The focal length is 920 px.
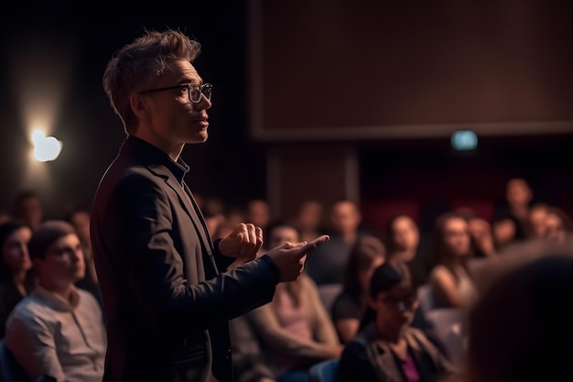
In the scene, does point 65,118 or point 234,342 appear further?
point 65,118

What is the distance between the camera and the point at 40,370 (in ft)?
9.30

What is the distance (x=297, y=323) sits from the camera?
4.24m

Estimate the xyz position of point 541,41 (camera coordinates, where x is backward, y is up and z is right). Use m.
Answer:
(-8.04, 1.30, 2.22)

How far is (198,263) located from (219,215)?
3455mm

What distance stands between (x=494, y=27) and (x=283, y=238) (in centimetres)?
444

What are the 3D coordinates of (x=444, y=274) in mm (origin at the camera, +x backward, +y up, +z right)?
(-4699, -423, 803)

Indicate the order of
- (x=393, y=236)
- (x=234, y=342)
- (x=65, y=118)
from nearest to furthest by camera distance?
1. (x=234, y=342)
2. (x=393, y=236)
3. (x=65, y=118)

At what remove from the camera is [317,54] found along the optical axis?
8.25 meters

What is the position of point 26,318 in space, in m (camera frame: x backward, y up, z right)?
(-2.91, -0.40, -0.82)

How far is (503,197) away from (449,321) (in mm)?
5242

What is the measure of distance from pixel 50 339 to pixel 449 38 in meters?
5.92

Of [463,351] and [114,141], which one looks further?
[114,141]

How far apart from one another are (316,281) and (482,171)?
4.15 meters

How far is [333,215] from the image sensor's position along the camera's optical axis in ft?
20.2

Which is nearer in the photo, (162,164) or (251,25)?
(162,164)

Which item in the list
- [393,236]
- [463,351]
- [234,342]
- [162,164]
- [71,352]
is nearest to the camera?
[463,351]

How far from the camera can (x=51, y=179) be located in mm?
7852

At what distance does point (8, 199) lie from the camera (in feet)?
24.3

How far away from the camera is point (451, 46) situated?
8.14 m

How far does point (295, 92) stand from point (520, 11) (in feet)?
6.84

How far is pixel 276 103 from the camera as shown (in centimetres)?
828

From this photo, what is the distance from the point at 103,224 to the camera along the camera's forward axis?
1.64 meters
